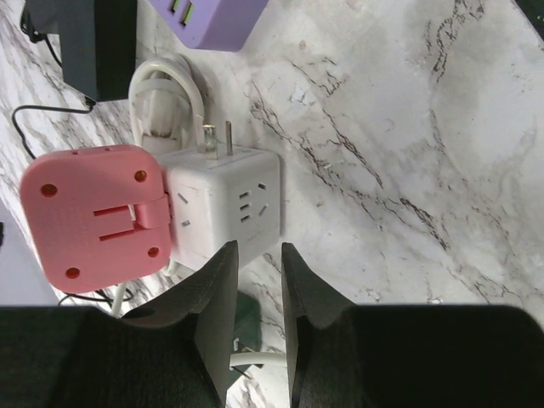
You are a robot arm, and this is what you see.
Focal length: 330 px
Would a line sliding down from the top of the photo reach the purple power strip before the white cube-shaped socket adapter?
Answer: yes
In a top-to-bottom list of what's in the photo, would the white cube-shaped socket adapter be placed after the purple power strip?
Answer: yes
